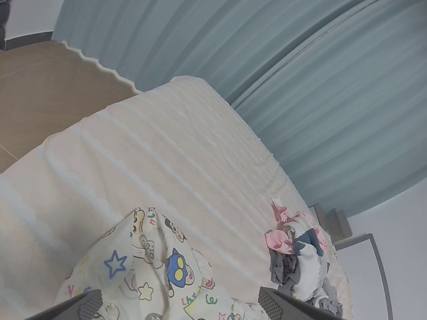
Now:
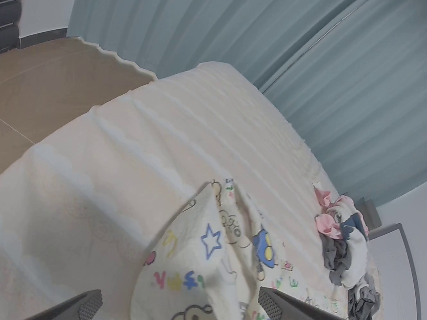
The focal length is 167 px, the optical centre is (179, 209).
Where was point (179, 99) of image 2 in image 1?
[129, 125]
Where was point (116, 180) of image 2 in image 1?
[53, 210]
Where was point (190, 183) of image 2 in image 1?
[119, 210]
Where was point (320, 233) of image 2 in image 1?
[270, 248]
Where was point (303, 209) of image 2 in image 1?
[250, 226]
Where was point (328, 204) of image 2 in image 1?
[285, 219]
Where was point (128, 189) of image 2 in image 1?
[63, 218]
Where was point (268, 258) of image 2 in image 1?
[178, 279]
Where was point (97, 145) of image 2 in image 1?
[42, 180]
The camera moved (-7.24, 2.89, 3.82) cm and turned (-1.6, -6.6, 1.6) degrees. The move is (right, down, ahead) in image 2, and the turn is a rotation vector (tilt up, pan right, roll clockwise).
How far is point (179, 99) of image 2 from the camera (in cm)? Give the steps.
In image 1: (129, 125)
Lens distortion: too large to triangulate
Estimated depth ≈ 28.0 cm
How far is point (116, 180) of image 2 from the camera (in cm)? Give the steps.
In image 1: (53, 210)
Lens distortion: too large to triangulate
Estimated depth ≈ 15.6 cm
